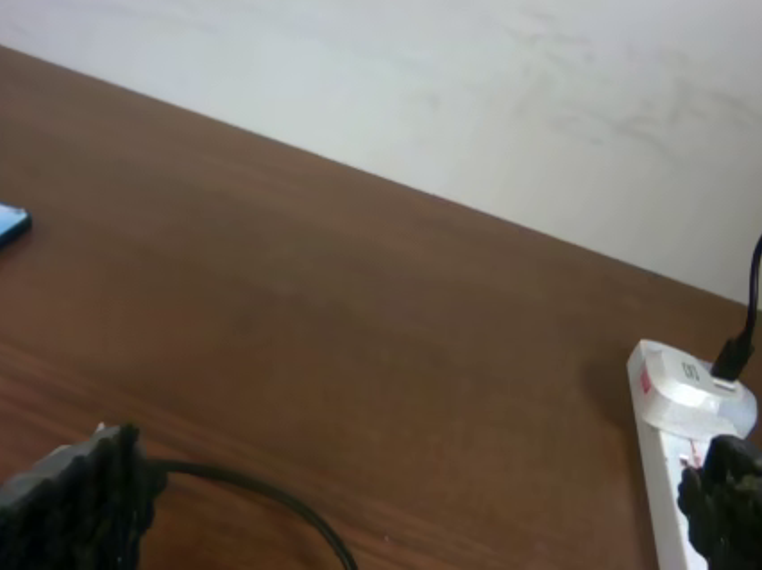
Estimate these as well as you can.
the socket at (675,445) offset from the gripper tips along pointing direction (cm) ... 20
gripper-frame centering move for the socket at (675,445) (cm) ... 15 to the right, 18 down
